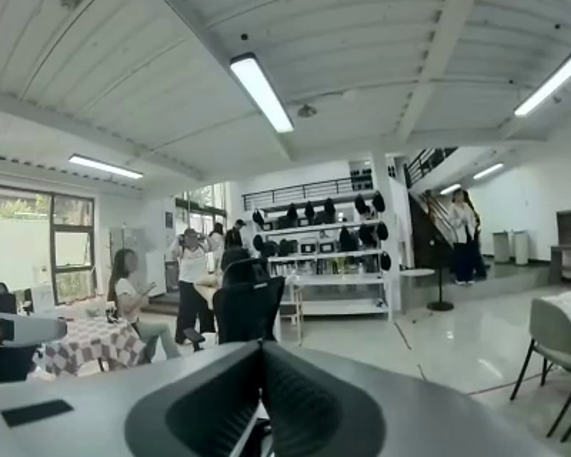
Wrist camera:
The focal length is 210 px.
Input: Which lies at the greater depth: the spot at (x=83, y=240) or the spot at (x=187, y=203)?
Output: That's the spot at (x=187, y=203).
Input: Measured from the camera, is the spot at (x=211, y=84) farther than the spot at (x=186, y=62)? Answer yes or no.
Output: yes
Input: Give me the depth of the spot at (x=197, y=60). In centimeters, please. No need to be exact.
Output: Close to 156 centimeters.
Input: How far does the spot at (x=199, y=79) lie from the point of view of this shot in centimeters? No need to be exact.
Output: 179 centimeters.
Input: How far does the camera sit from the spot at (x=377, y=84) in centimeters? No need to be exact.
Output: About 217 centimeters.
